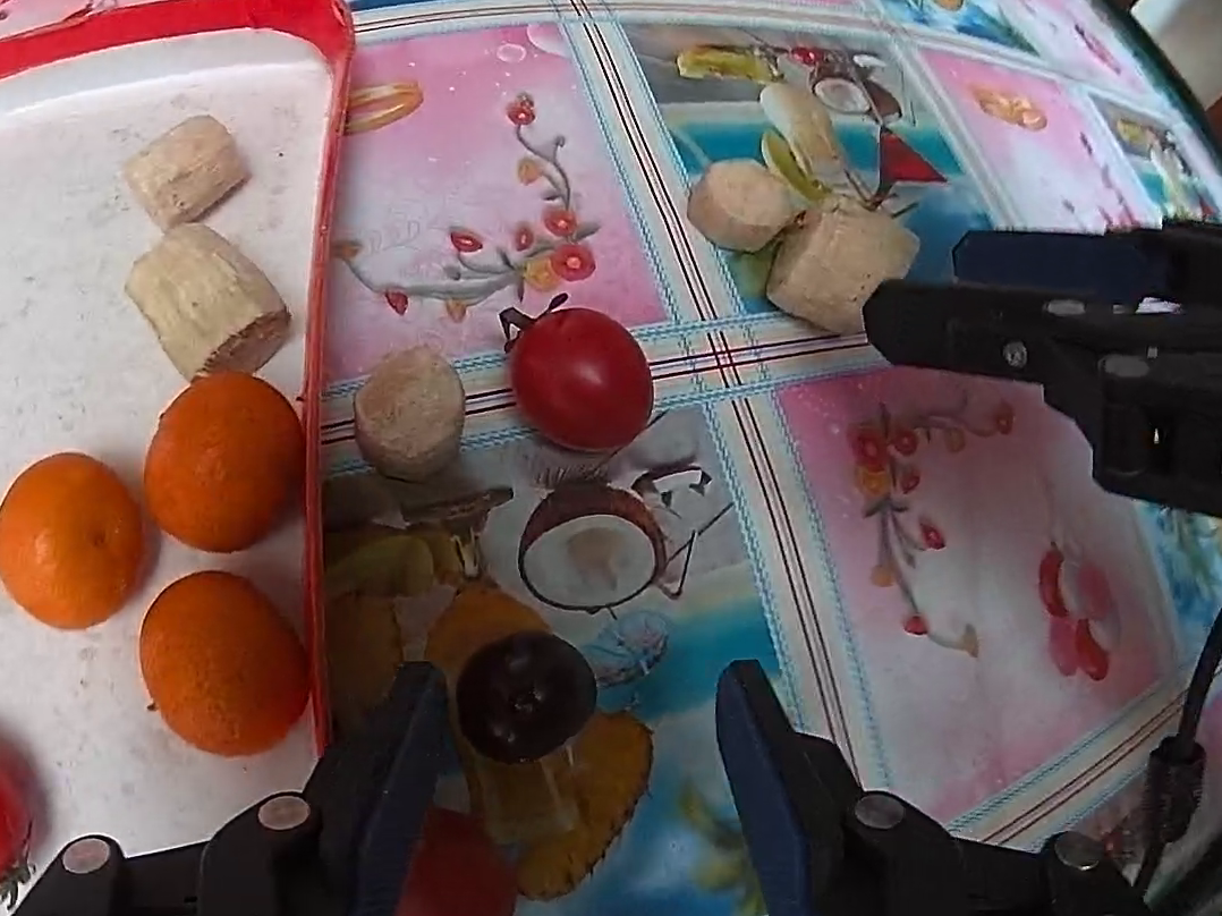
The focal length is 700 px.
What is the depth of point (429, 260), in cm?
17.4
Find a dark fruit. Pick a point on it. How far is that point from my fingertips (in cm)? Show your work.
Where the fingertips would meet: pixel (578, 678), depth ≈ 13.1 cm
Dark fruit: pixel (529, 686), depth ≈ 12.8 cm
Forward = object depth - fingertip depth = 12.8 - 13.1 = -0.3 cm
Right of the fingertips ≈ -0.9 cm
Down from the fingertips ≈ 0.1 cm
Distance = sqrt(forward^2 + right^2 + down^2) = sqrt((-0.3)^2 + (-0.9)^2 + 0.1^2) = 1.0 cm
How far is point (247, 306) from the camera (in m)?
0.13
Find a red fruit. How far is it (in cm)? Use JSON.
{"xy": [453, 912], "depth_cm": 11.1}
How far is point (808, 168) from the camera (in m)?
0.21
